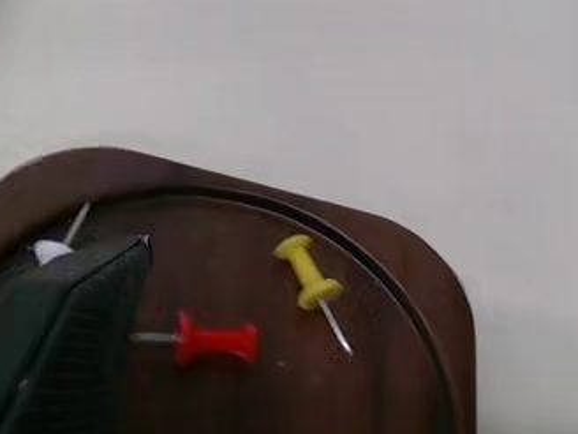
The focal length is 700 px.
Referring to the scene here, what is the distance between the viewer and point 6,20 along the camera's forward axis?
162mm

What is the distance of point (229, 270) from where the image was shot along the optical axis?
13.0 cm

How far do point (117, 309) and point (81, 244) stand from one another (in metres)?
0.040

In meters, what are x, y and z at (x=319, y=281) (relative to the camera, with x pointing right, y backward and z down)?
(0.006, -0.130, 0.012)

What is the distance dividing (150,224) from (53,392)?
0.214 ft

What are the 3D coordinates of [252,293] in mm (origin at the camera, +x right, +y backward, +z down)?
(-7, -129, 14)

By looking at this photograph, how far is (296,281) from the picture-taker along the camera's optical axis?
0.132 m

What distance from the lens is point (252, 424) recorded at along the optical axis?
0.116 metres

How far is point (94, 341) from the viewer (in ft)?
0.262

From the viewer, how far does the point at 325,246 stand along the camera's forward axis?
0.450 feet

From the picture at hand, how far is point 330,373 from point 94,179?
5.7cm

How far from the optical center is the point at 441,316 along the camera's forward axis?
0.131 m

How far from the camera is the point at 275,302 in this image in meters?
0.129

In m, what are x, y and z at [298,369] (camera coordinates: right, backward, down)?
(0.002, -0.123, 0.027)

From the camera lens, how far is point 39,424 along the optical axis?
65mm
